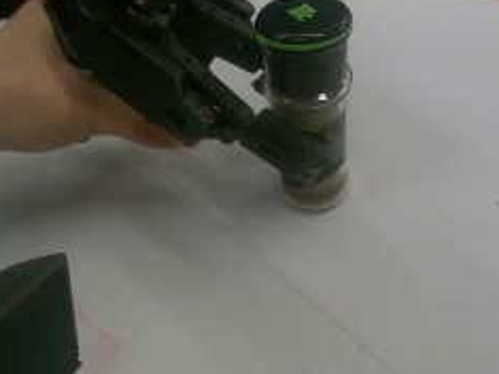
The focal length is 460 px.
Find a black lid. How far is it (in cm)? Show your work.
Position in the image: (304, 24)
Edge pixels: (257, 23), (351, 23)
Size in pixels = 351 - 257 = 94 px
Real size ≈ 3.8 cm
Distance = focal length × real size / size in pixels = 460 × 3.8 / 94 = 18.6 cm
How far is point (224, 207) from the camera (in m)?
0.277
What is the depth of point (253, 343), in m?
0.224
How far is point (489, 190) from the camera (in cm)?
25.9
